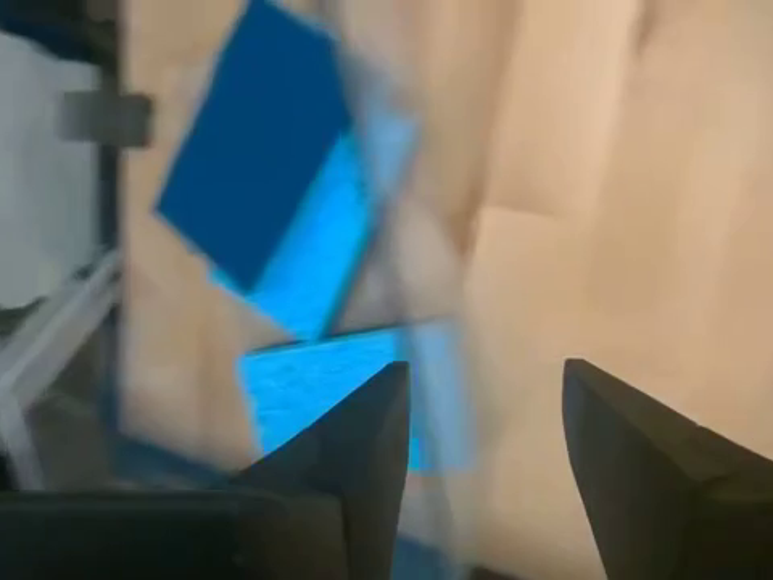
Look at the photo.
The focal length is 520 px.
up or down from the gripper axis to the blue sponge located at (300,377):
down
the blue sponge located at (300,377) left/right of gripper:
left
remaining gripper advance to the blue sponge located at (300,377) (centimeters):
11.7
